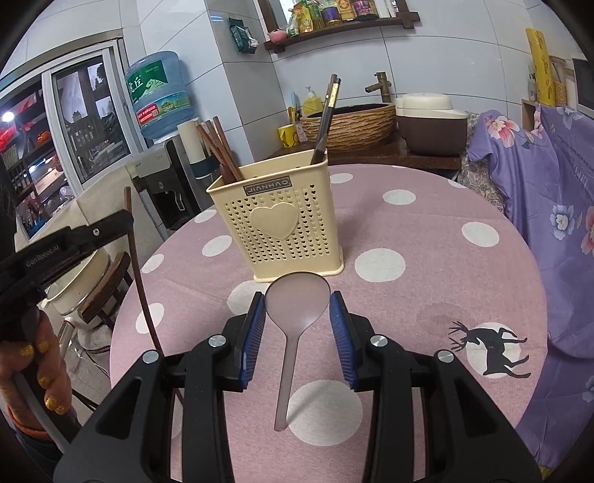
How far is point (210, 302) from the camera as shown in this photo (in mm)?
322

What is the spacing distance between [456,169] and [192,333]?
30.80 inches

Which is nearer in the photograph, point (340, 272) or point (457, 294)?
point (457, 294)

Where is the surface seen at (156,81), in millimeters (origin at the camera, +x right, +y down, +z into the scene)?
(-564, -637, 617)

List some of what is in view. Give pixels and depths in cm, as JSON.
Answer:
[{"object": "translucent spoon", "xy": [294, 316], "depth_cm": 12.4}, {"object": "round table", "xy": [438, 268], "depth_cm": 26.3}, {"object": "cream perforated utensil holder", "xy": [281, 219], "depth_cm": 26.3}]

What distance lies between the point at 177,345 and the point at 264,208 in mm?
224

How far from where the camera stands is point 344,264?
320 millimetres

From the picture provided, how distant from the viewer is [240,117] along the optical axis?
83.5 centimetres

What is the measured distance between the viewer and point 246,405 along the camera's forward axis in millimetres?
184

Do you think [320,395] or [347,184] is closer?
[320,395]

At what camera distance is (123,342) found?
281mm

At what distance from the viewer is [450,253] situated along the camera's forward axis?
275 mm

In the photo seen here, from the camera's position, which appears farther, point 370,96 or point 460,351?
point 370,96

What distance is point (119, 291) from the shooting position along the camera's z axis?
19.44 inches

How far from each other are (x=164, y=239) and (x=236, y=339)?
120.5 cm

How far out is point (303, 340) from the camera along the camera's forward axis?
238 mm

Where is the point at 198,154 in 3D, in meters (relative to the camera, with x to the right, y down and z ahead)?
(-0.374, -0.321, 0.760)

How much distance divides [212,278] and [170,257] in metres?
0.183
